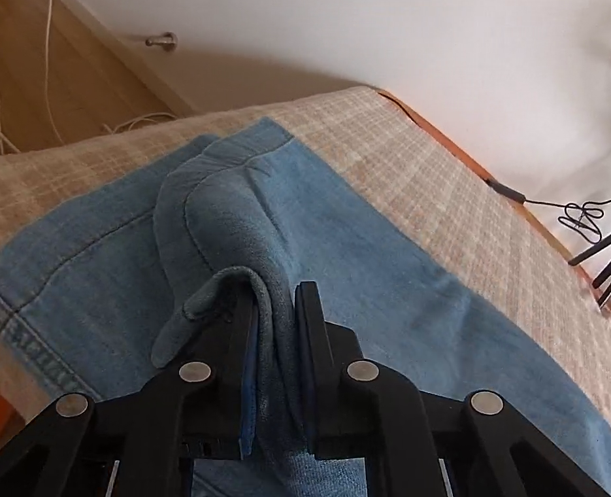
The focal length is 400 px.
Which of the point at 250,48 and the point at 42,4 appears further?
the point at 42,4

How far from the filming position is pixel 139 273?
0.532 feet

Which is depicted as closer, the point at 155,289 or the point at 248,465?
the point at 248,465

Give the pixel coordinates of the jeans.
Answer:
(319, 278)

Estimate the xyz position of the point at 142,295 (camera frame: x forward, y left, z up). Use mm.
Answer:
(156, 67, -21)

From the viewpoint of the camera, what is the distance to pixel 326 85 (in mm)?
703

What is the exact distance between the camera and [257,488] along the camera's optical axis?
0.12 meters

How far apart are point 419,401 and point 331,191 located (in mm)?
230

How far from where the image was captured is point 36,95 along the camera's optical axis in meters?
0.72

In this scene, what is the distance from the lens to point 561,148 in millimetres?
545

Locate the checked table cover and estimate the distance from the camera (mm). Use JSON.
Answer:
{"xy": [482, 200], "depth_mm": 498}

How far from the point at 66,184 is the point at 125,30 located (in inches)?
38.94

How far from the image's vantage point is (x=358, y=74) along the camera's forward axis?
0.66 metres

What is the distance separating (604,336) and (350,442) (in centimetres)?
58.5

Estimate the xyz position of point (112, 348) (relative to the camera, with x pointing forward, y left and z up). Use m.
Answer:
(0.138, 0.072, -0.040)

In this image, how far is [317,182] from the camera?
0.29 meters

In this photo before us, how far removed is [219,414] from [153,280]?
103mm

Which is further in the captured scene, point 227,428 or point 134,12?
point 134,12

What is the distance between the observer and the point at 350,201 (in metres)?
0.30
